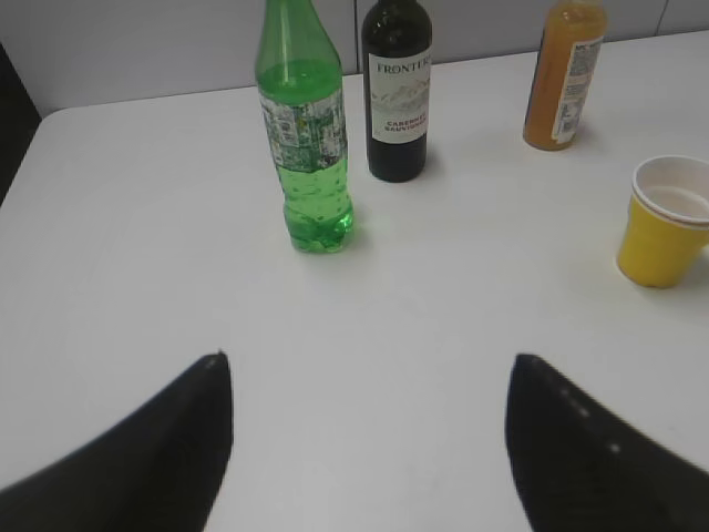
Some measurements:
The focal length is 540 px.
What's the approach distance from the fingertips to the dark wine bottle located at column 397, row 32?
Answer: ~37.2cm.
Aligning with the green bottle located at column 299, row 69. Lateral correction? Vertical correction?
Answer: Left: 4.3cm, up: 5.8cm.
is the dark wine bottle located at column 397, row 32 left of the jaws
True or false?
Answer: False.
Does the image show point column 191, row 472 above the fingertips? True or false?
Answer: False.
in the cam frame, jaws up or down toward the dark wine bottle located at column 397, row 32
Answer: Up.
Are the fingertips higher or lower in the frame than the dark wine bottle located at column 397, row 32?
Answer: Lower.
